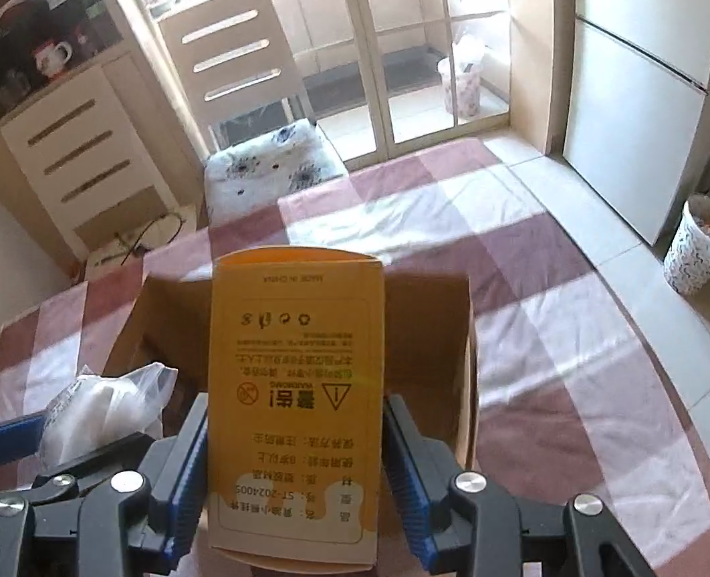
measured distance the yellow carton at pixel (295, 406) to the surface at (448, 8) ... 170.9 cm.
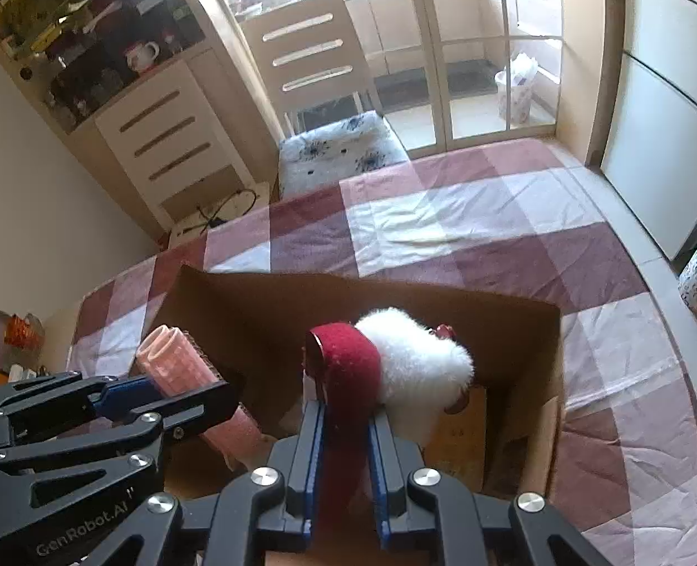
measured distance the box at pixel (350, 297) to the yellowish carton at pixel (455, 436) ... 13.1 cm.
